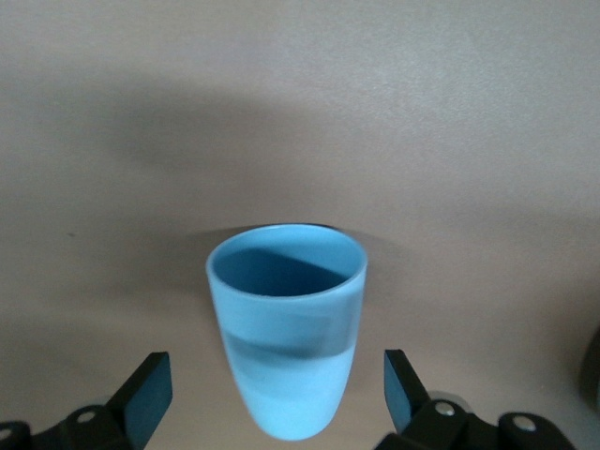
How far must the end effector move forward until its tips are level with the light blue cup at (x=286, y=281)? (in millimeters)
About 64 millimeters, forward only.
